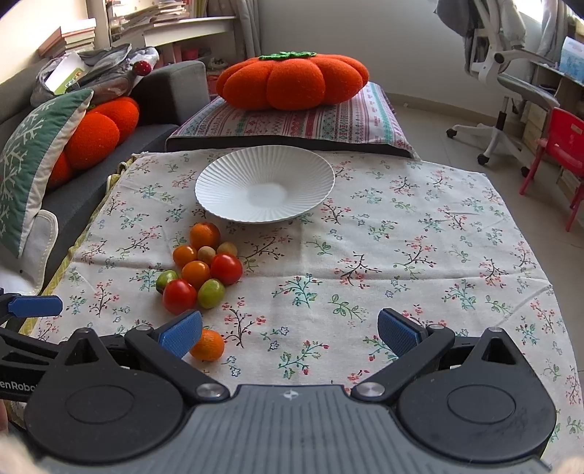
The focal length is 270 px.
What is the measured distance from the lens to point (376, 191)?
17.37 inches

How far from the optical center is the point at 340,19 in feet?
4.66

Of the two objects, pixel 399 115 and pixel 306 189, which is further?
pixel 399 115

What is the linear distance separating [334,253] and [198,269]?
170 mm

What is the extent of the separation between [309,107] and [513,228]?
0.47 meters

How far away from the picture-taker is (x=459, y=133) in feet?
4.43

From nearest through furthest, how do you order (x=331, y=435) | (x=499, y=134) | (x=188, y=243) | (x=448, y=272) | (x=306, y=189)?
(x=331, y=435) < (x=448, y=272) < (x=188, y=243) < (x=306, y=189) < (x=499, y=134)

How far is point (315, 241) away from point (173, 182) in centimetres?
31.3

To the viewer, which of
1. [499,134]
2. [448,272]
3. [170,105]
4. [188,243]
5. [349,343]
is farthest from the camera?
[499,134]

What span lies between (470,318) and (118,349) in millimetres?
332

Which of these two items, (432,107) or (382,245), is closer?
(382,245)

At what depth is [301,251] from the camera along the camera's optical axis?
346mm

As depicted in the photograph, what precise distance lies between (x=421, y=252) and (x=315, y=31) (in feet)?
6.55

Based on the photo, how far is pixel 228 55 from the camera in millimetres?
1675

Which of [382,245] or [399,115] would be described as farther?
[399,115]

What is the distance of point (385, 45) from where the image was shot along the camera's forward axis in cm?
148.6

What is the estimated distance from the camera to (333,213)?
40.4 cm

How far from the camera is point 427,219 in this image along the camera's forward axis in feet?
1.26

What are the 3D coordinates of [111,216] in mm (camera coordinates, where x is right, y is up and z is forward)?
(-329, 57, 420)

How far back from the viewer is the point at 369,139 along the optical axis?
498mm

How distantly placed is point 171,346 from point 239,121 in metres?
0.56

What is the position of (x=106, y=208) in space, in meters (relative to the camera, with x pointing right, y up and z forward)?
(-0.352, 0.076, 0.432)

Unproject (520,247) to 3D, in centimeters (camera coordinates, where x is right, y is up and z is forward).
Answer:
(38.0, 0.0, 32.8)
